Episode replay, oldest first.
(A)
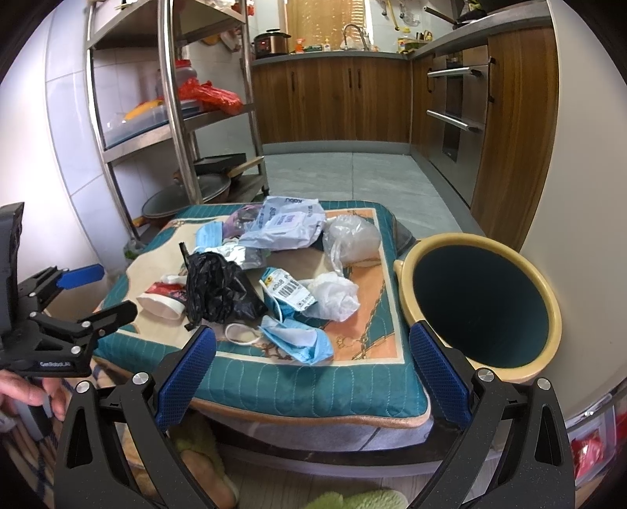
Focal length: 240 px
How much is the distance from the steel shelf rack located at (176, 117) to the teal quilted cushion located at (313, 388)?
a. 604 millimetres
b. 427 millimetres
a
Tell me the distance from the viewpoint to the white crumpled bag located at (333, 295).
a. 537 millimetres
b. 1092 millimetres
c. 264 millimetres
c
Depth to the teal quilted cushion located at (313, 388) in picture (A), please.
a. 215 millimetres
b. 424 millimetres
a
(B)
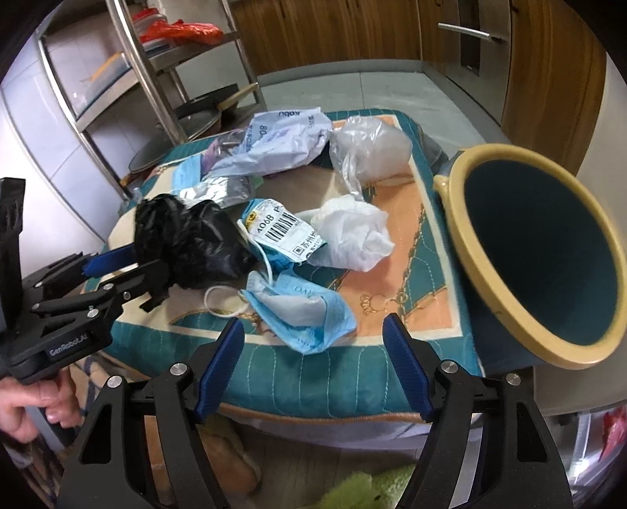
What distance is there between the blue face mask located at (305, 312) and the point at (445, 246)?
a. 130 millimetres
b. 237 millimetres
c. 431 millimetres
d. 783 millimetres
a
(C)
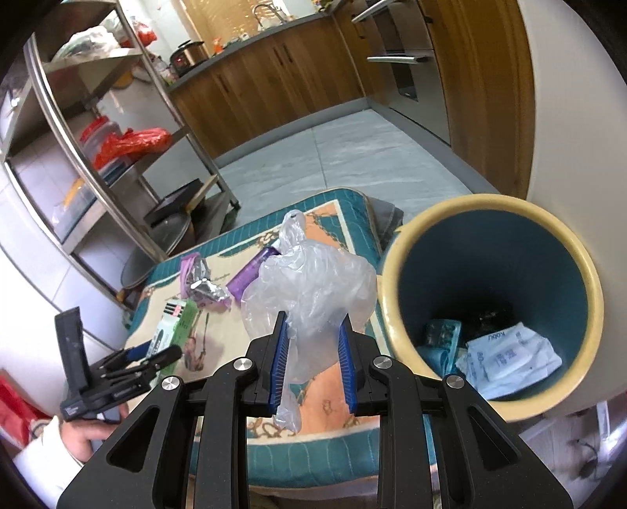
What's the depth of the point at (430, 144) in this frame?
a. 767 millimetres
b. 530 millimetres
a
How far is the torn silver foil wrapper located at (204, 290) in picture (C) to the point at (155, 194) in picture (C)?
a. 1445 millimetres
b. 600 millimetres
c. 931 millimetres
c
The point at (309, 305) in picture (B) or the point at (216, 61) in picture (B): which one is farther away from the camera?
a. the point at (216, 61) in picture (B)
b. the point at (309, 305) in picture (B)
a
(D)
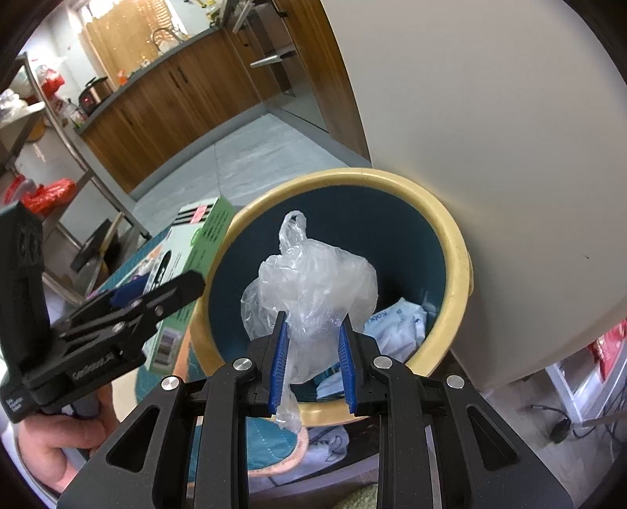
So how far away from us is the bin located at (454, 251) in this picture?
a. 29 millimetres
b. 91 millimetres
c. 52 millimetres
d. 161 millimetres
d
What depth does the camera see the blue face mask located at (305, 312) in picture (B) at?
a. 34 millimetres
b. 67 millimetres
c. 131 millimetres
c
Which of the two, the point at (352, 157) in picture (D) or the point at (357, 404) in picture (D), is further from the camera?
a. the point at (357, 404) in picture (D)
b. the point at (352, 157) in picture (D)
b
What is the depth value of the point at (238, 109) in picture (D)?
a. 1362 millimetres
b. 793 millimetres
a
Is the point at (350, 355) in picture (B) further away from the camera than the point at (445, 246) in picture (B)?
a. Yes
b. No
b
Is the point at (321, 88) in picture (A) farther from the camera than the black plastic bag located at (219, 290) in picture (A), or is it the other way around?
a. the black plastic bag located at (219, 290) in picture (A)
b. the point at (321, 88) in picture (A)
b
